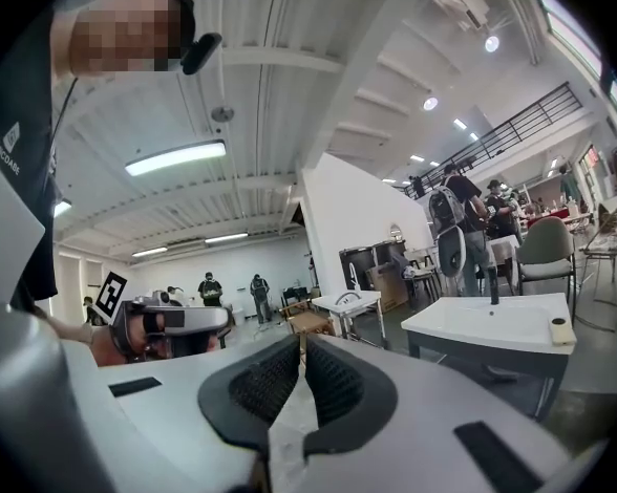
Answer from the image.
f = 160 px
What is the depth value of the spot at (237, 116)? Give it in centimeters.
About 139cm.
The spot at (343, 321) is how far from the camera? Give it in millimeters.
About 1283mm.
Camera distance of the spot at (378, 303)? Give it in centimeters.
About 141cm.
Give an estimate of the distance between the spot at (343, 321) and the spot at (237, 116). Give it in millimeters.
About 2351mm.
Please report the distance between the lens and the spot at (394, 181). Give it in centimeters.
About 678cm.
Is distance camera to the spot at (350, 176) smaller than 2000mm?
No.
